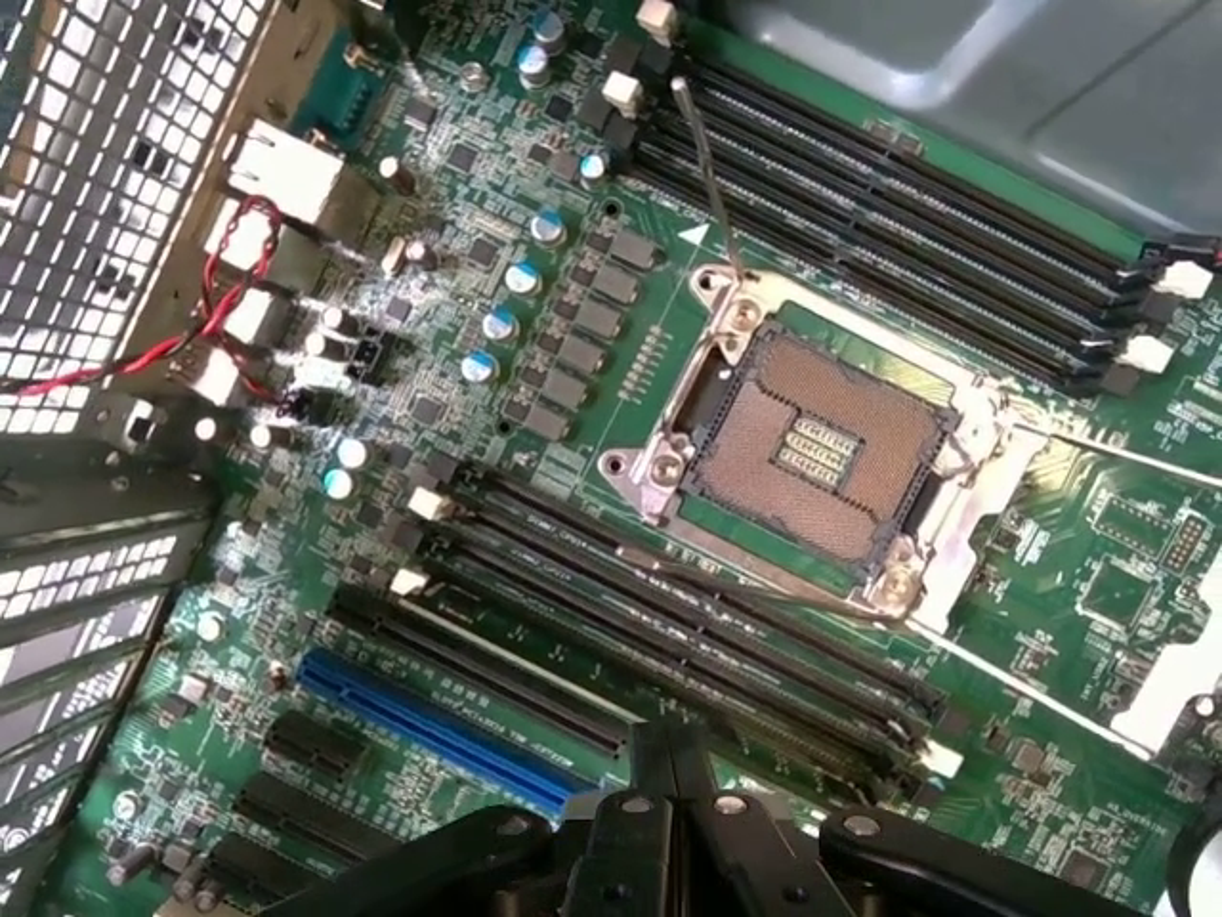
The bare CPU socket width? around 2.3 in
i need the depth for the bare CPU socket around 8.1 in
